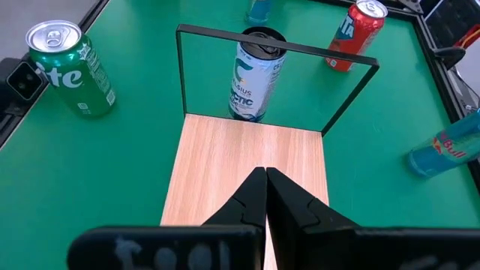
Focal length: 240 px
1. Pick the item nearer the photo's left edge: the black-topped can near (259, 59) or the green can near (64, 56)?
the green can
2. If someone pokes the right side of the blue-tabbed can near (451, 149) from the camera's perspective, does it slide closer or farther with respect to the green can near (64, 56)?
closer
3. If you stood facing the lens, would the red can near (362, 23) be on your right compared to the black-topped can near (259, 59)?
no
4. If a robot that mixes up left and right were told to grab the one on the left in this view, which of the red can near (362, 23) or the blue-tabbed can near (451, 149) would it grab?
the blue-tabbed can
5. If both were the same real size, which would look smaller in the photo: the red can near (362, 23) or the green can near (64, 56)?
the red can
